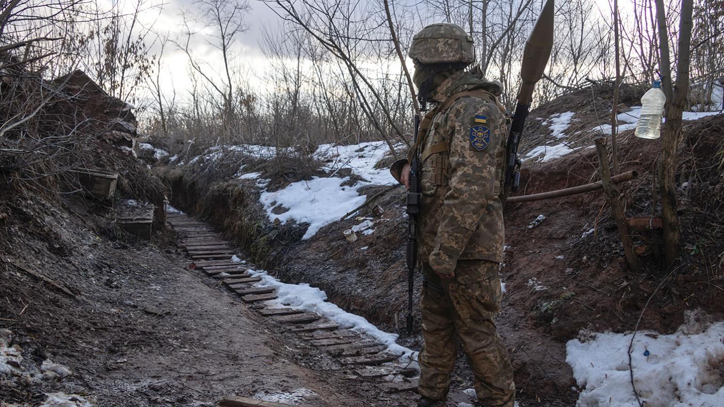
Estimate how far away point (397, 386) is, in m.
3.77
